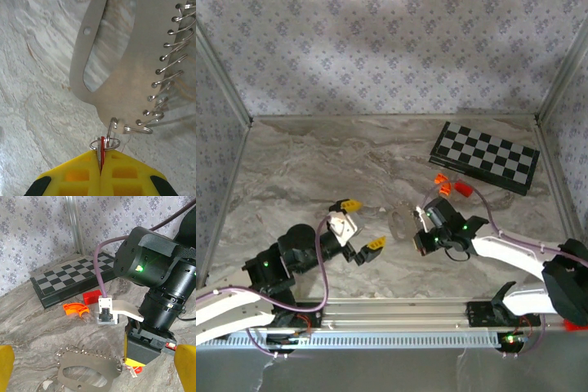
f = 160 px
Comparing how far the red tag at 137,370 and pixel 48,288 are from the camera, the nearer is the red tag at 137,370.
The direct distance between pixel 18,238 and the red tag at 137,370 works out to 25.7 inches.
The range from the camera to pixel 40,281 is 24.0 inches.
In this image, the depth of pixel 18,238 is roughly 25.7 inches.
The distance between the lens and pixel 81,258 is 32.5 inches.
The distance from pixel 37,238 to pixel 48,288 is 12.2 inches.
Checking pixel 38,306 against pixel 179,323, the farther from the camera turns out to be pixel 38,306.
